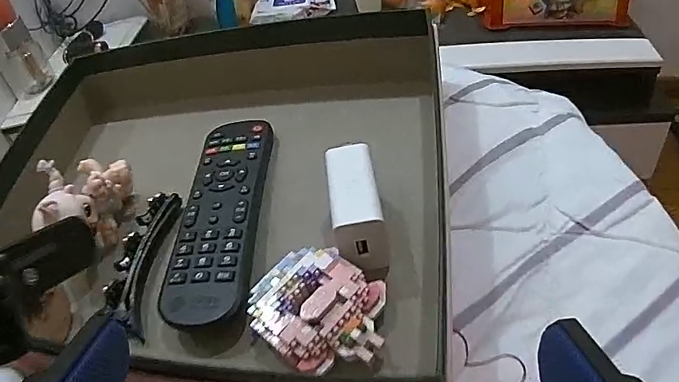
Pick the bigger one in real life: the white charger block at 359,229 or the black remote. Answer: black remote
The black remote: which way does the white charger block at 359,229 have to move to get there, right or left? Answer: left
